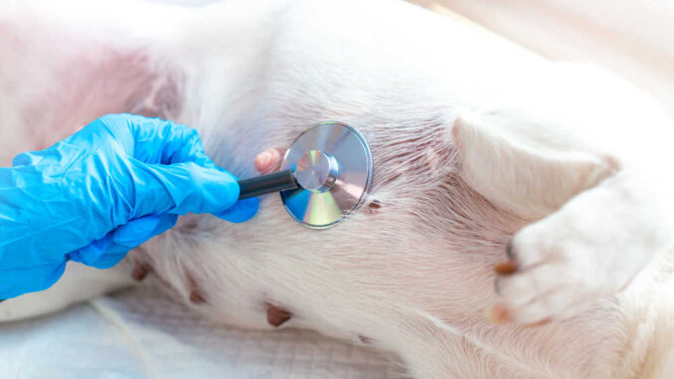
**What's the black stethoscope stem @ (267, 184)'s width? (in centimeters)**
0.8 cm

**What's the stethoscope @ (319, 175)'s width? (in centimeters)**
4.3 cm

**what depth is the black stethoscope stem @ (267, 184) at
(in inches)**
13.7 in

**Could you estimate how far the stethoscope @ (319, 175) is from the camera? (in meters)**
0.340 m

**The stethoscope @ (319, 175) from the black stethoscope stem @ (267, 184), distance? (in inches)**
1.0 in

